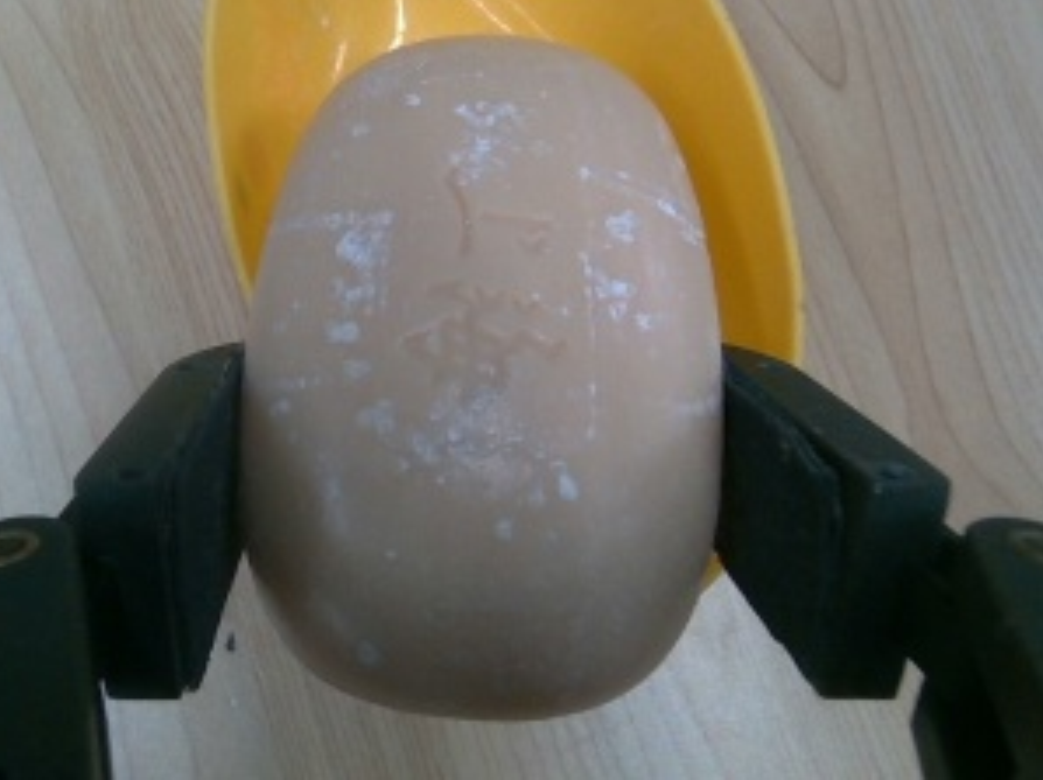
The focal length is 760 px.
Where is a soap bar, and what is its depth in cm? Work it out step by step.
Position in the image: (481, 379)
Edges: (246, 379), (719, 379)
Size in the image = 719 - 246 = 473 px
Actual size ~ 5.0 cm
Distance = focal length * actual size / size in the image = 760 * 5.0 / 473 = 8.0 cm
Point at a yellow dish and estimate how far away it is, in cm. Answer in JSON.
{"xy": [323, 1], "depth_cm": 11.9}
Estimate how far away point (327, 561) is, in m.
0.08
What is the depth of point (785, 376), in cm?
8.6
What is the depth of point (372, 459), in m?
0.07
